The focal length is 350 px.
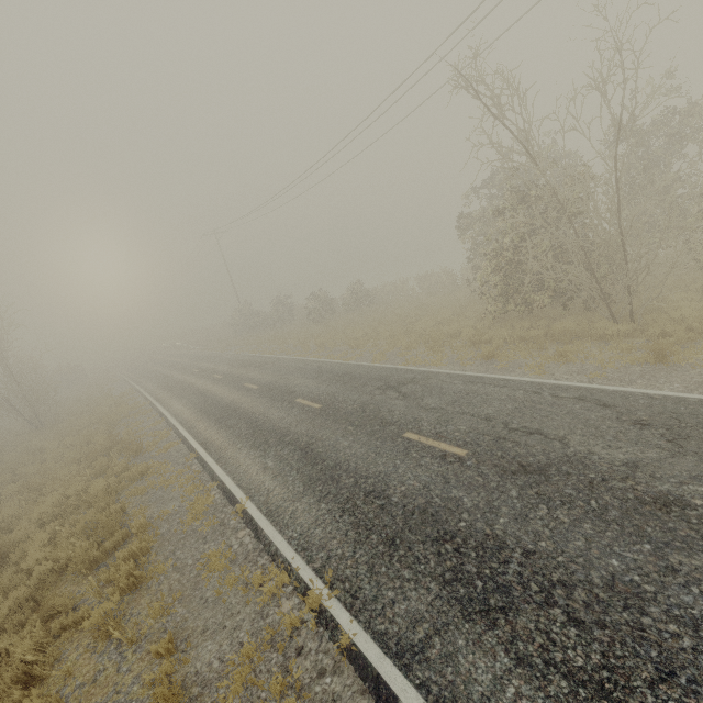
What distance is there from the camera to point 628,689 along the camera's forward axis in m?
3.20

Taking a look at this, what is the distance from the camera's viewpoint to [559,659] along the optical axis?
11.7ft

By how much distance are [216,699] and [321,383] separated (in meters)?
10.3

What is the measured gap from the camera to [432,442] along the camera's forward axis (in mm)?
7816

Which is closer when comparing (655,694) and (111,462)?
(655,694)

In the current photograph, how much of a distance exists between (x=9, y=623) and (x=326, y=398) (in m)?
8.79

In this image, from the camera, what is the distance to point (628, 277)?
10.1m

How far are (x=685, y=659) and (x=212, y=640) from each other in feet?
18.7

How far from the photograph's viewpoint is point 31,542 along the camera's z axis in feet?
29.5

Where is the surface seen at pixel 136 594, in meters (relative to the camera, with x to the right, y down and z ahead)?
(-4.03, 4.56, 6.59)

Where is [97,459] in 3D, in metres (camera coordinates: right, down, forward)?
(-10.09, 4.29, 13.95)

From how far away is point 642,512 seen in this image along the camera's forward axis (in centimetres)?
471

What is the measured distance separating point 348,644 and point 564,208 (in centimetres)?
1177

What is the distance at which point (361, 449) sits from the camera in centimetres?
845

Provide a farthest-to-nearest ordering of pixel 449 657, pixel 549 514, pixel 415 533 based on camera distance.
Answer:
1. pixel 415 533
2. pixel 549 514
3. pixel 449 657

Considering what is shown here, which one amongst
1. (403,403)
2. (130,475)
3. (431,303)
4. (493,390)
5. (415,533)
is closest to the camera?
(415,533)

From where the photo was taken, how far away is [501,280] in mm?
13875

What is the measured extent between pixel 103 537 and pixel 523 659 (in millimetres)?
9675

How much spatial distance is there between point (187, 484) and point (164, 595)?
4.03 meters

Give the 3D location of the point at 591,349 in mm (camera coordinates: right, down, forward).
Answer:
(7063, -48, 10344)

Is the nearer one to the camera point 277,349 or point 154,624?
point 154,624

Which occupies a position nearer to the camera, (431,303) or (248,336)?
(431,303)
